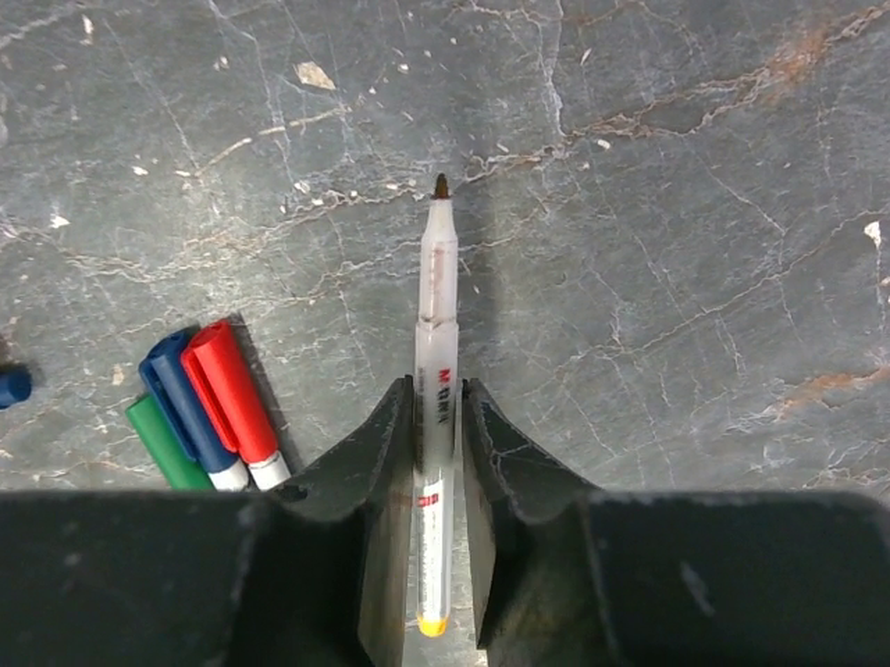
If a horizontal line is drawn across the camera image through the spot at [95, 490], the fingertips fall above it.
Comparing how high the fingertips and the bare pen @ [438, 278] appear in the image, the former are lower.
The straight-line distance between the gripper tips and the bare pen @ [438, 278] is 0.04 m.
